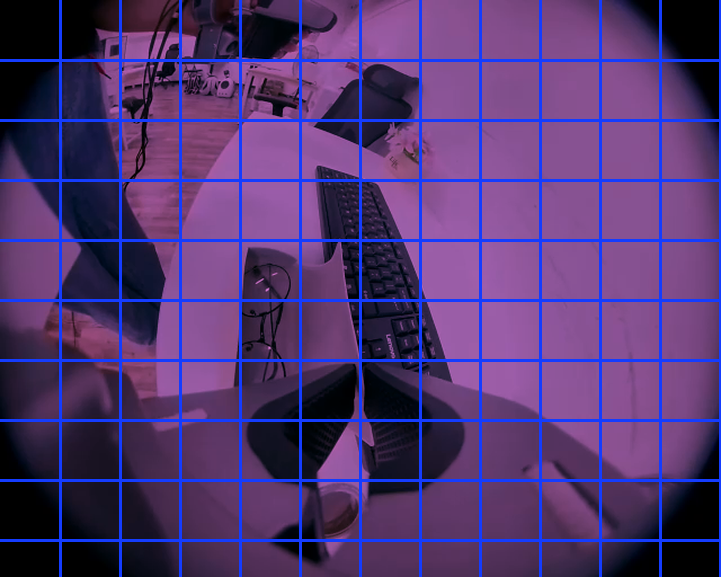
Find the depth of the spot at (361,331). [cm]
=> About 16.5 cm
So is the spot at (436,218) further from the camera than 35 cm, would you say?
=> Yes
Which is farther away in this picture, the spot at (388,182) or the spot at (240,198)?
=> The spot at (388,182)
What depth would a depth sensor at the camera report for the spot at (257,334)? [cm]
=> About 13.1 cm
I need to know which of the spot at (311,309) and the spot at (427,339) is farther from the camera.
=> The spot at (427,339)
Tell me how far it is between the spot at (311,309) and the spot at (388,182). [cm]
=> About 45.4 cm
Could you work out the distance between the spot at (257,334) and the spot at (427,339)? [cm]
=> About 18.7 cm
